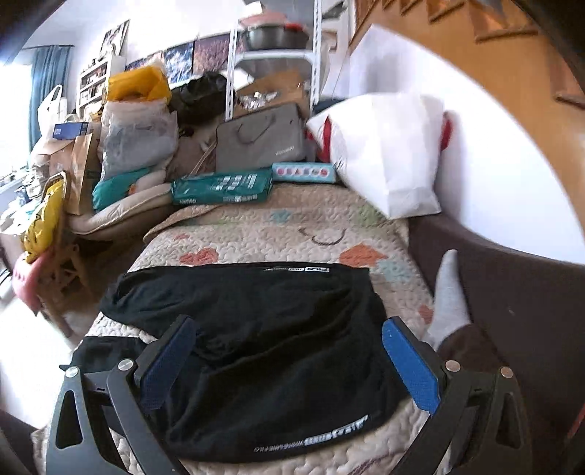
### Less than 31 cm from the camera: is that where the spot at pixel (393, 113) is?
no

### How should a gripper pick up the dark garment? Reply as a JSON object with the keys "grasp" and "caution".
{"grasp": "pinch a fold or edge of the fabric between the fingers and lift slowly", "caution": "avoid catching the bed cover underneath"}

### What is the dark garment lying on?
A bed with a floral cover

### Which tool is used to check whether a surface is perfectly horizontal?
A spirit level

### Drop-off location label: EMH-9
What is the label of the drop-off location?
The drop-off location is labelled EMH-9.

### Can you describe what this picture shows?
A gripper with two blue-tipped fingers is held over a dark garment spread on a bed with a floral cover, with bags and other belongings piled up behind it.

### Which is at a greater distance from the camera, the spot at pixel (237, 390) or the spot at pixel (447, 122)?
the spot at pixel (447, 122)

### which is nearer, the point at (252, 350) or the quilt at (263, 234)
the point at (252, 350)

